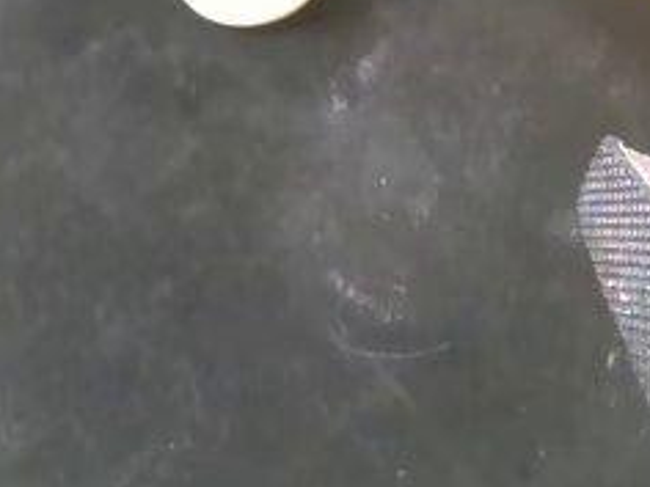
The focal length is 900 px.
**Guess how far the surface at (9, 482) is from the lens. I need it in mm. Just the number.**
252

**Guess how far the surface at (364, 130) is from the lens. I need it in mm. Just the number.**
288

**Guess how far the surface at (42, 449) is from the lens. I need it in mm. Just the number.**
255

**Guess how far the surface at (315, 419) is from the lens. I need it in mm. Just the number.**
255

**Guess how far the surface at (61, 158) is from the lens. I need it in mm. Just the number.**
290

